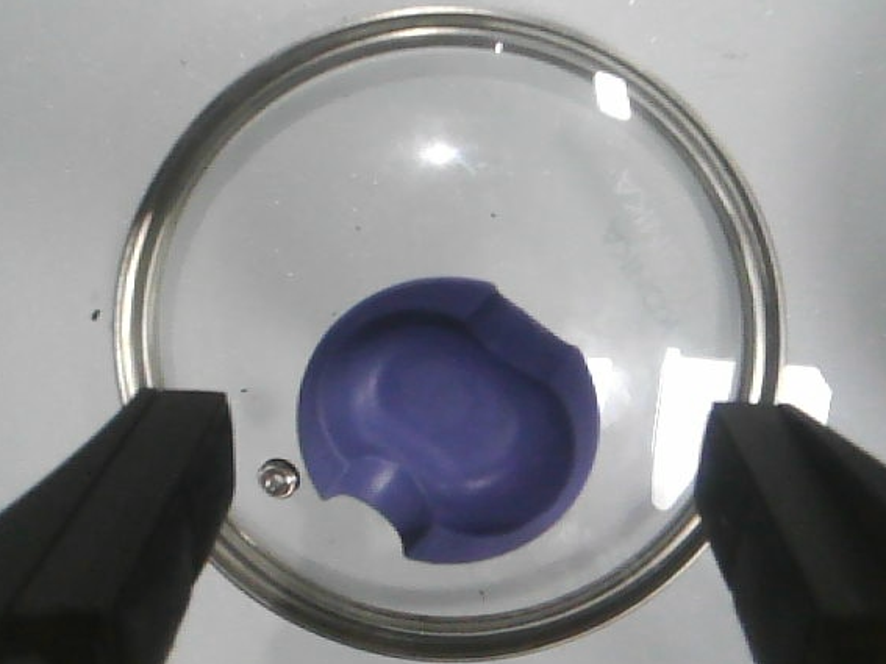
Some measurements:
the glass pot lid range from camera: 20.6 cm.
